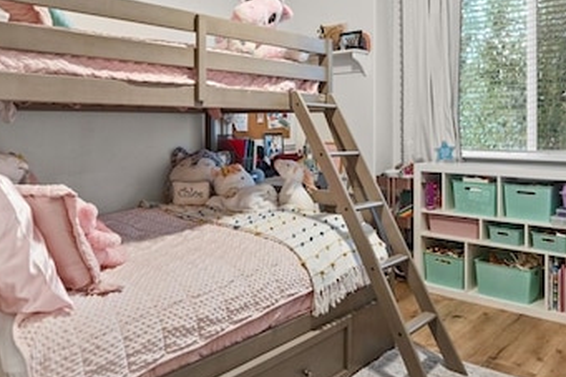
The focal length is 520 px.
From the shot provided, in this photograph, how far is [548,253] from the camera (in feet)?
10.9

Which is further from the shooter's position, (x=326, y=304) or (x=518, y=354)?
(x=518, y=354)

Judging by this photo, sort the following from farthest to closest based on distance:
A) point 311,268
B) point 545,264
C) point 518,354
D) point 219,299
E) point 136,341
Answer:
point 545,264 > point 518,354 > point 311,268 > point 219,299 > point 136,341

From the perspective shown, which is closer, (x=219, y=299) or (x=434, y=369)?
(x=219, y=299)

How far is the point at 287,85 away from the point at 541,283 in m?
2.16

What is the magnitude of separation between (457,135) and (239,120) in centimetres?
160

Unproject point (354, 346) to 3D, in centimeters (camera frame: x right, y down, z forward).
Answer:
(32, 72, 253)

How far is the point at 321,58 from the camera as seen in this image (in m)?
2.92

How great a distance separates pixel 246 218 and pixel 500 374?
138 cm

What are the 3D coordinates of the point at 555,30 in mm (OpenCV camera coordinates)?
(1811, -1065, 3578)

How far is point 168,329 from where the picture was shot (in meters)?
1.65

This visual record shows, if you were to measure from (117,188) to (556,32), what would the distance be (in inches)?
120

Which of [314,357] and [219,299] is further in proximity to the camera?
[314,357]

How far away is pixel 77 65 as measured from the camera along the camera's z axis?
171 centimetres

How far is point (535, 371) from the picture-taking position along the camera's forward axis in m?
2.67

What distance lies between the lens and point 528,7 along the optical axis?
3.66 m

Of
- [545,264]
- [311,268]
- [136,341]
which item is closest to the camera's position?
[136,341]

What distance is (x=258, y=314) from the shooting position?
1.98 m

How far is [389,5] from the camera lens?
4.15m

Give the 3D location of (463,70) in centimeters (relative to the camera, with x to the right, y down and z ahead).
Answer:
(133, -89, 395)

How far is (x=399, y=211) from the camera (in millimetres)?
4095

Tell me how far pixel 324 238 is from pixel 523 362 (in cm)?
119

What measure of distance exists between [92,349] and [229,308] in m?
0.54
